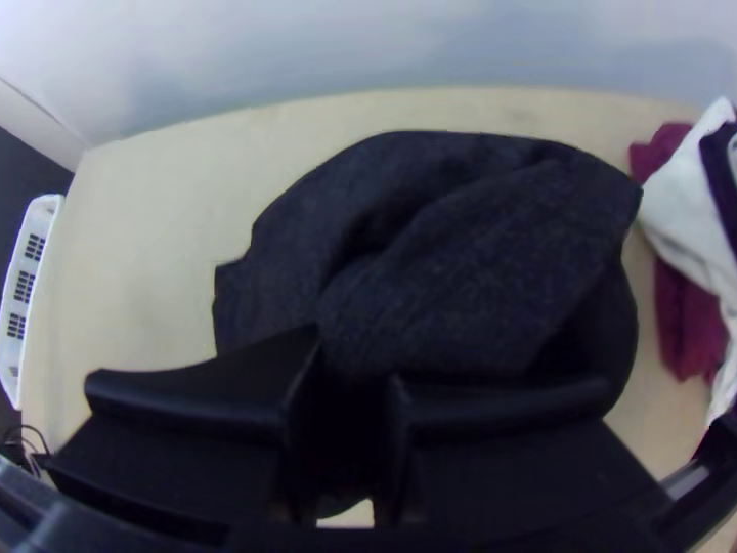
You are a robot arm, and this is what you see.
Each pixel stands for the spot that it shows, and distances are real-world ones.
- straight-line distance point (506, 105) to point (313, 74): 33 cm
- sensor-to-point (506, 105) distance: 30 cm
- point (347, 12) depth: 36 cm
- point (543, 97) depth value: 29 cm
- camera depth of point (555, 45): 34 cm
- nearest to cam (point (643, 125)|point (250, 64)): Point (643, 125)
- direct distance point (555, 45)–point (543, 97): 14 cm
